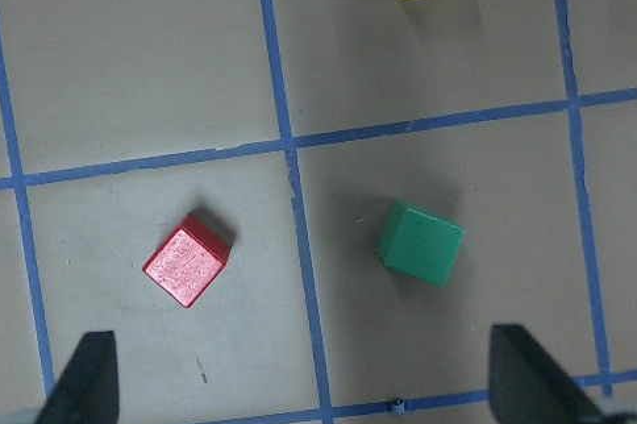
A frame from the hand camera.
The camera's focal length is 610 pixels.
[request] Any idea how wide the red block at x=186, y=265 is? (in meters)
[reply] It measures about 0.049 meters.
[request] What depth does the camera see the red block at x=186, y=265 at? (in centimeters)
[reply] Roughly 48.4 centimeters.
